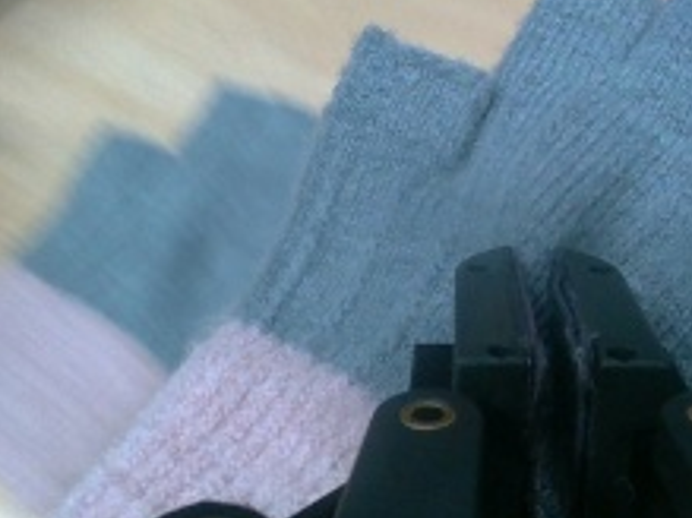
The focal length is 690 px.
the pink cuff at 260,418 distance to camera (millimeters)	158
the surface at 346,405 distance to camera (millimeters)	150
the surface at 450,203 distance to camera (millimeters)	131
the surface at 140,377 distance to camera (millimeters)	215
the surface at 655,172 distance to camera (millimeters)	112
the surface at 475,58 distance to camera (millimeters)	278
